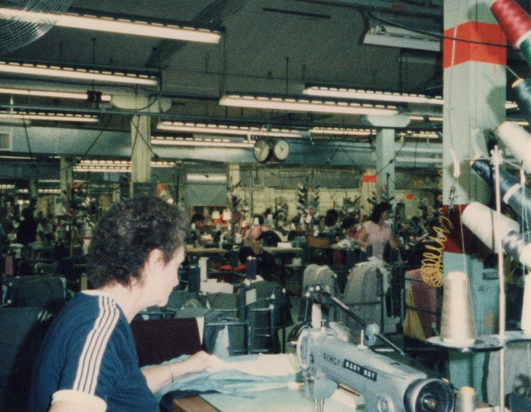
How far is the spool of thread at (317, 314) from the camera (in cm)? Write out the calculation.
Edge pixels: (316, 303), (316, 329)
True span ≈ 8.2 cm
Apparent span = 329 - 303 = 26 px
Focal length ≈ 540 px
Distance = focal length * true span / apparent span = 540 * 8.2 / 26 = 170.3 cm
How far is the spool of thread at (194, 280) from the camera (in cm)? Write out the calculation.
Edge pixels: (194, 265), (194, 292)
True span ≈ 19.3 cm
Apparent span = 292 - 265 = 27 px
Distance = focal length * true span / apparent span = 540 * 19.3 / 27 = 386.0 cm
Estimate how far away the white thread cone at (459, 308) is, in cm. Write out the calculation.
Edge pixels: (458, 271), (458, 345)
True span ≈ 18.9 cm
Apparent span = 345 - 271 = 74 px
Distance = focal length * true span / apparent span = 540 * 18.9 / 74 = 137.9 cm
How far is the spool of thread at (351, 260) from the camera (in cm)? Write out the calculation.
Edge pixels: (347, 249), (349, 269)
True span ≈ 22.4 cm
Apparent span = sqrt((349 - 347)^2 + (269 - 249)^2) = 20 px
Distance = focal length * true span / apparent span = 540 * 22.4 / 20 = 604.8 cm
